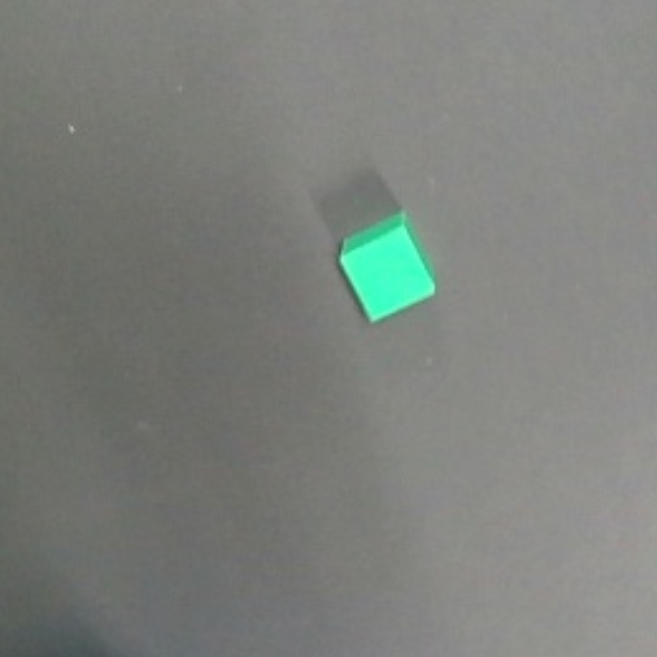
How far is the green cube at (385, 264) from me, looking through this camera? About 0.476 m from the camera.
Planning a pinch grasp: is the green cube at (385, 264) narrower than the 0.02 m finger gap? Answer yes or no. no
